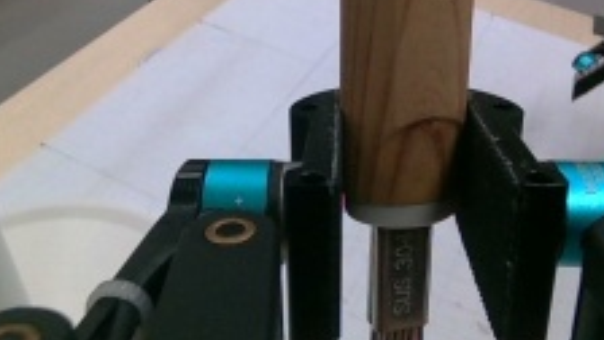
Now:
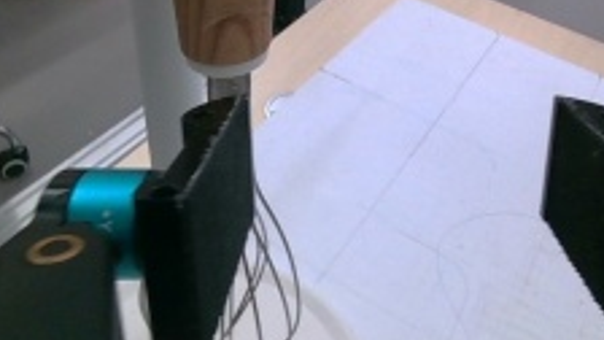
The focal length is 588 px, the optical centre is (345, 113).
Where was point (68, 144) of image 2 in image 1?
out of view
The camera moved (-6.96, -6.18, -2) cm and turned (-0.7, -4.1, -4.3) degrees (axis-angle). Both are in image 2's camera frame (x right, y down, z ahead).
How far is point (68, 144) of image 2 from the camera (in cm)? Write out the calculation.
Same point in image 1: out of view, so can't triangulate
Depth by eye: about 131.7 cm
